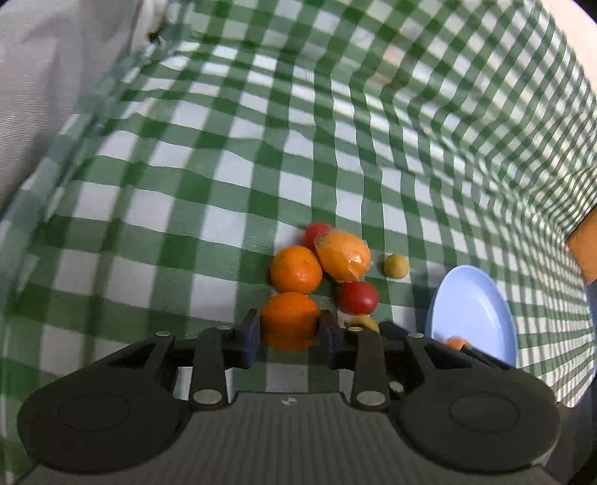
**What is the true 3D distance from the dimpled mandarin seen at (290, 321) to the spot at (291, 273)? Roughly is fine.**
Roughly 65 millimetres in a straight line.

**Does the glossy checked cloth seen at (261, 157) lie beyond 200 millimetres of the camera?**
Yep.

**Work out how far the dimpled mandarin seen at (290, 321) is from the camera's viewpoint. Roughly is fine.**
It's roughly 139 millimetres from the lens.

